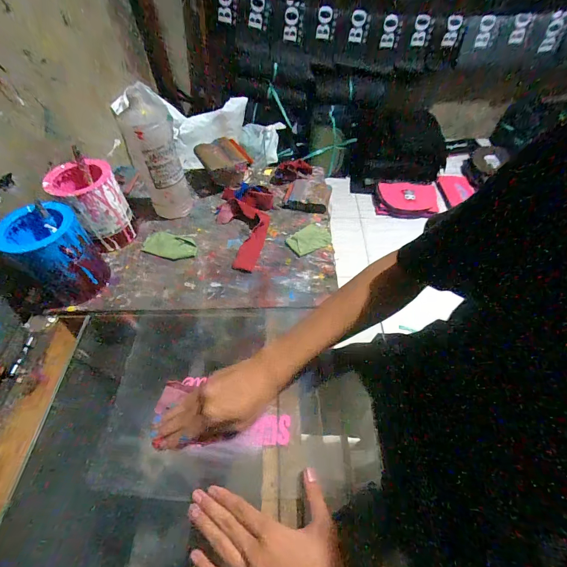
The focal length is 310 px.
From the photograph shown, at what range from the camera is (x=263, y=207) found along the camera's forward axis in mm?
682

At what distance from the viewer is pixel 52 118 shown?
2.123ft

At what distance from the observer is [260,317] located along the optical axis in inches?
20.96

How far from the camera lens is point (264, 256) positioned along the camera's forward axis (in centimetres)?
61.0

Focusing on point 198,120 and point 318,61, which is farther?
point 318,61

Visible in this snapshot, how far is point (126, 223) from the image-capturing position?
0.611m

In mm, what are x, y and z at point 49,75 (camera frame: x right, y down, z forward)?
(-477, -424, 634)

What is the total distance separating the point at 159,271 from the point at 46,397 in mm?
268

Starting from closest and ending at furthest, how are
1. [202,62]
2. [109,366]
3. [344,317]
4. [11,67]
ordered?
1. [344,317]
2. [109,366]
3. [11,67]
4. [202,62]

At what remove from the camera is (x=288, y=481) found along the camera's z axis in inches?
15.00

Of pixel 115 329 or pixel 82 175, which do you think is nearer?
pixel 115 329

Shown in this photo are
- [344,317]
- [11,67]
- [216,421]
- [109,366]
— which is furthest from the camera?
[11,67]

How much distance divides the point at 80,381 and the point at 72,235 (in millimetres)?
222

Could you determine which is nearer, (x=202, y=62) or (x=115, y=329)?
(x=115, y=329)

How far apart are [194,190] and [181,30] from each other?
91.0 cm

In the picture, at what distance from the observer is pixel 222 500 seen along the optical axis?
1.170 ft

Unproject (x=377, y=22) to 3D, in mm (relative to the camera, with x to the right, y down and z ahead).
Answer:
(517, -1434, 1716)

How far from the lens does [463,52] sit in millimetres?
1696

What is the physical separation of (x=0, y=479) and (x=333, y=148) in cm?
177.1

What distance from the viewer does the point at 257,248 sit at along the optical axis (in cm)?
61.9

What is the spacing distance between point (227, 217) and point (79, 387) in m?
0.402

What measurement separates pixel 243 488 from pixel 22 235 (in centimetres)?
50.3

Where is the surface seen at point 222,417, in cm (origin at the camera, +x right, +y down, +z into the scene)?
(-7.3, 16.1, 37.4)
